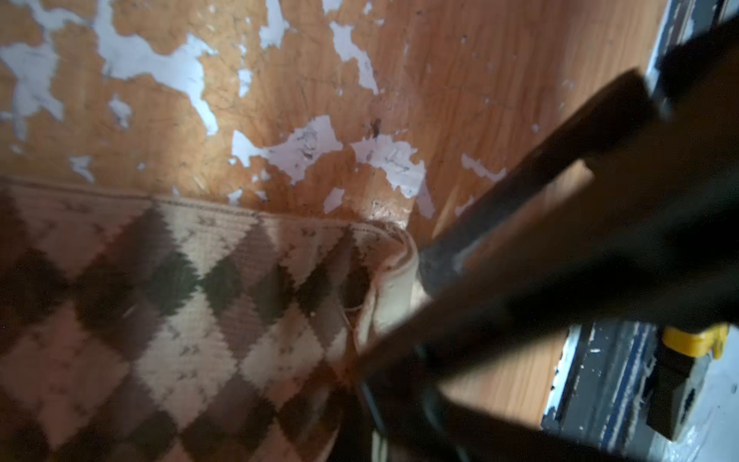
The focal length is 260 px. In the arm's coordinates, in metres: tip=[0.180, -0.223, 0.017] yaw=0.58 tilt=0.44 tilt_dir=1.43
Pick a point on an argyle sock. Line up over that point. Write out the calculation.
Argyle sock: at (208, 304)
Going straight down, the gripper lands at: (373, 372)
Error right in the image ≈ -0.050 m
Error up in the image ≈ 0.031 m
Image right, in the arm's axes = (cos(yaw), sin(yaw)) = (cos(0.58), sin(0.58)) = (0.836, 0.548)
Image up, in the arm's axes = (-sin(yaw), cos(yaw)) = (-0.548, 0.836)
Move = error right · image right + error up · image up = -0.050 · (0.836, 0.548) + 0.031 · (-0.548, 0.836) = (-0.059, -0.001) m
Goal = tip + move = (0.180, -0.223) + (-0.059, -0.001) = (0.121, -0.224) m
Length of the move = √((-0.059)² + (-0.001)²) = 0.059 m
Lined up before the move (within 0.02 m)? 0.059 ≥ 0.02, so no
